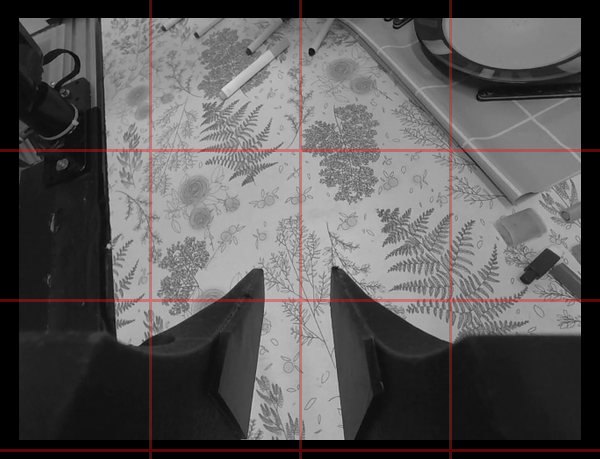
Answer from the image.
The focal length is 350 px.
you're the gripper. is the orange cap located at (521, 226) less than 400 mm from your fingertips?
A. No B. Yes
B.
